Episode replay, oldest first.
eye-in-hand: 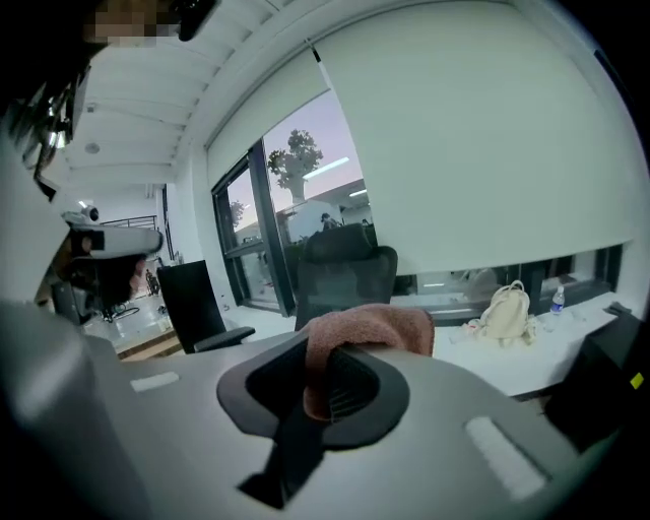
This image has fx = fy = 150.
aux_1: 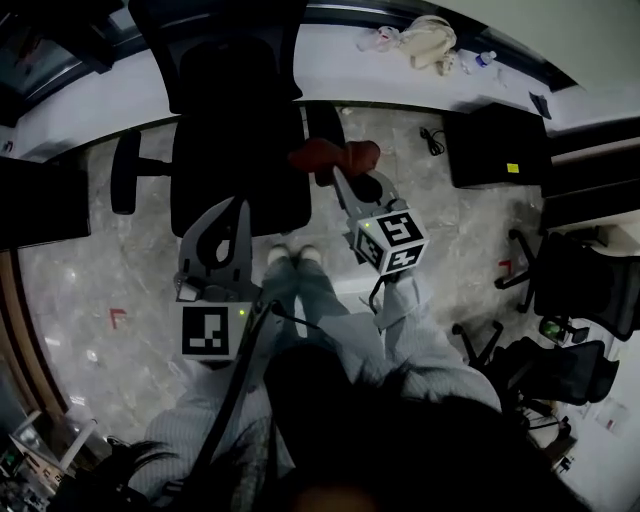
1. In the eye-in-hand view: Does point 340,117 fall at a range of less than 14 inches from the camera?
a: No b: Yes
a
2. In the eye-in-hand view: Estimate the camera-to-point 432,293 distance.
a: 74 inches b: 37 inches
b
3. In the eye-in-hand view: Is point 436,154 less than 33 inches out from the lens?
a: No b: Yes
b
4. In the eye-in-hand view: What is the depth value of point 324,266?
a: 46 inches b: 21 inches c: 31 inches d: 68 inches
c
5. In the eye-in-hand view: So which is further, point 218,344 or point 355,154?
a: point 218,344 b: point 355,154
b
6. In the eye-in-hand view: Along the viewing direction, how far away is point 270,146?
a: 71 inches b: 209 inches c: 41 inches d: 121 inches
c
